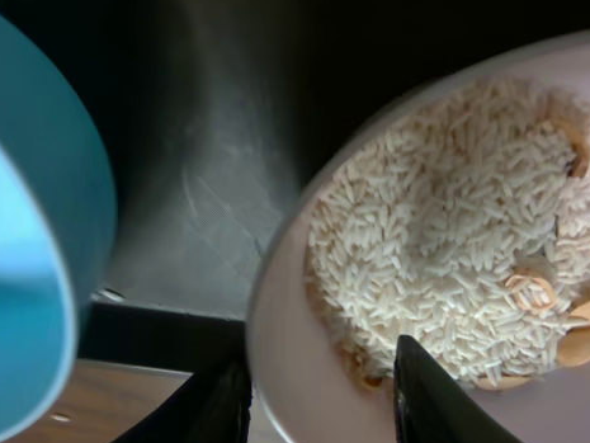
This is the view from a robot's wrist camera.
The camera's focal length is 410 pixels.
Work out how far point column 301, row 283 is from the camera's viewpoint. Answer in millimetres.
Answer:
113
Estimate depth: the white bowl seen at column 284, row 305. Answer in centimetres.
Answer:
10.4
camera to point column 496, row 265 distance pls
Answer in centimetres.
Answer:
11.0
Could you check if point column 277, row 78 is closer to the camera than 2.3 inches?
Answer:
no
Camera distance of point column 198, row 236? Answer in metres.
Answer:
0.126
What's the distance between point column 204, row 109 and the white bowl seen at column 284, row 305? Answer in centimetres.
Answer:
5.4
